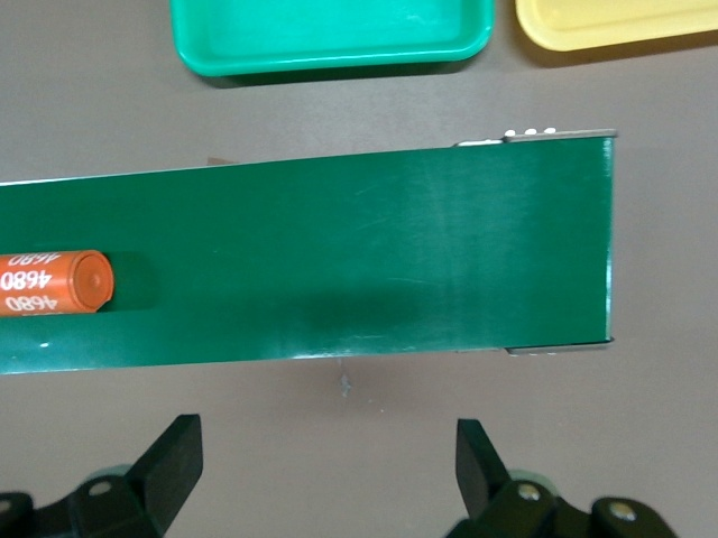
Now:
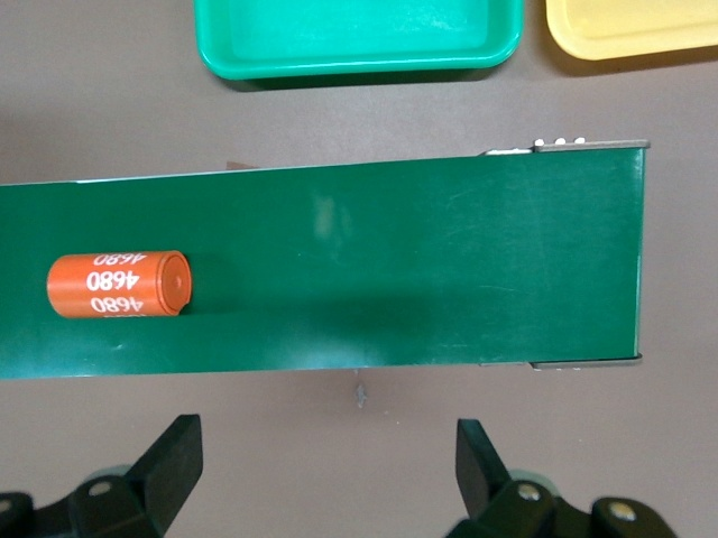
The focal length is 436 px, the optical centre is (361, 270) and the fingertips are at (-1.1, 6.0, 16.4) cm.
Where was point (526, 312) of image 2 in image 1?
[495, 300]
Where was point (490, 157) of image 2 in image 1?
[460, 148]
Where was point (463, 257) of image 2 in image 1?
[428, 248]
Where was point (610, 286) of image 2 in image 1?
[580, 273]
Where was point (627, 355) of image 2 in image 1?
[599, 339]
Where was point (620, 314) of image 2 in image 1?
[591, 300]
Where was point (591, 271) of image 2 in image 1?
[561, 259]
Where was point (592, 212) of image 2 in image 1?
[562, 201]
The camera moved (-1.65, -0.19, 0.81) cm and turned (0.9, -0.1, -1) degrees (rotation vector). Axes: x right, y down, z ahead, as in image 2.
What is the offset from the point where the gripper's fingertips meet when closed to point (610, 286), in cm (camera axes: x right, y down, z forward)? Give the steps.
Match in image 1: (580, 273)
Lens distortion: small
With the camera's turn undone = (580, 273) rotated by (-0.9, 0.1, 1) degrees = (581, 284)
Shift in x = 581 − 610 = -29 px
Pixels from centre = 581 − 361 = 220 px
Depth = (focal length × move right − pixels from centre × move ahead) / shift = (436 × (-1.65) − 220 × 0.81) / (-29) = (-719.4 − 178.2) / (-29) = -897.6 / (-29) = 31.0 cm
Right of the camera ≈ 17.9 cm
Down from the camera ≈ 1.1 cm
From the fingertips = (right, down, depth) − fingertips = (17.9, 1.1, 31.0) − (-1.1, 6.0, 16.4) = (19.0, -4.9, 14.6) cm
Would closing now pinch that exact spot? no
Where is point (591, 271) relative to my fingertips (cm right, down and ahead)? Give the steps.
Match in image 1: (561, 259)
Lens distortion: small
With the camera's turn undone = (561, 259) rotated by (-0.9, 0.1, 1) degrees = (562, 269)
Shift in x = 562 − 591 = -29 px
Pixels from centre = 562 − 361 = 201 px
Depth = (focal length × move right − pixels from centre × move ahead) / shift = (436 × (-1.65) − 201 × 0.81) / (-29) = (-719.4 − 162.81) / (-29) = -882.21 / (-29) = 30.4 cm
Right of the camera ≈ 16.2 cm
Down from the camera ≈ 0.1 cm
From the fingertips = (right, down, depth) − fingertips = (16.2, 0.1, 30.4) − (-1.1, 6.0, 16.4) = (17.3, -5.9, 14.0) cm
Would closing now pinch that exact spot? no
